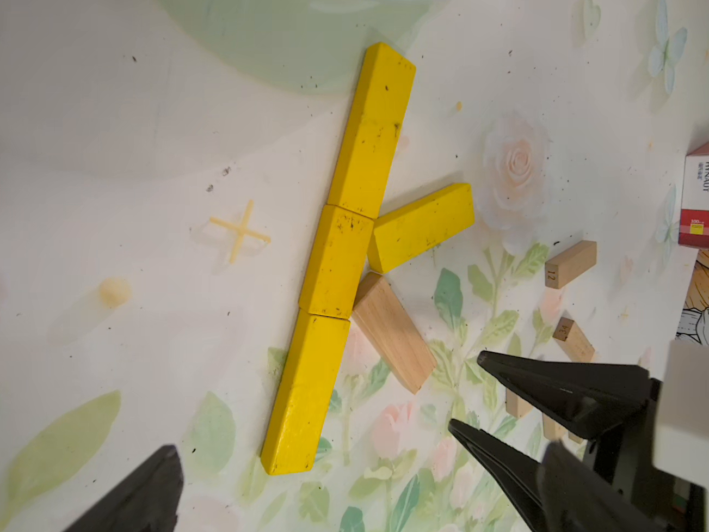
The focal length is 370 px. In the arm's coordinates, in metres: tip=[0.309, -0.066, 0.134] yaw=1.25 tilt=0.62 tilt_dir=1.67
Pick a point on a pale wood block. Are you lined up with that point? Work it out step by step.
Pale wood block: at (385, 323)
Where the gripper would land, going straight down: (237, 312)
Gap right in the image ≈ 0.091 m
Gap up in the image ≈ -0.023 m
Image right, in the arm's axes = (cos(yaw), sin(yaw)) = (cos(1.25), sin(1.25)) = (0.315, 0.949)
Image up, in the arm's axes = (-sin(yaw), cos(yaw)) = (-0.949, 0.315)
Move = gap right · image right + gap up · image up = 0.091 · (0.315, 0.949) + (-0.023) · (-0.949, 0.315) = (0.050, 0.079) m
Goal = tip + move = (0.309, -0.066) + (0.050, 0.079) = (0.359, 0.013) m
Length of the move = √(0.050² + 0.079²) = 0.093 m
Lined up (within 0.02 m)? 0.093 ≥ 0.02, so no
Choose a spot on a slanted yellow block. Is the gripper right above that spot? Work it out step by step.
Slanted yellow block: at (421, 224)
Where the gripper would land, going straight down: (237, 312)
Gap right in the image ≈ 0.121 m
Gap up in the image ≈ 0.037 m
Image right, in the arm's axes = (cos(yaw), sin(yaw)) = (cos(1.25), sin(1.25)) = (0.315, 0.949)
Image up, in the arm's axes = (-sin(yaw), cos(yaw)) = (-0.949, 0.315)
Move = gap right · image right + gap up · image up = 0.121 · (0.315, 0.949) + 0.037 · (-0.949, 0.315) = (0.003, 0.126) m
Goal = tip + move = (0.309, -0.066) + (0.003, 0.126) = (0.312, 0.060) m
Length of the move = √(0.003² + 0.126²) = 0.126 m
Lined up (within 0.02 m)? 0.126 ≥ 0.02, so no
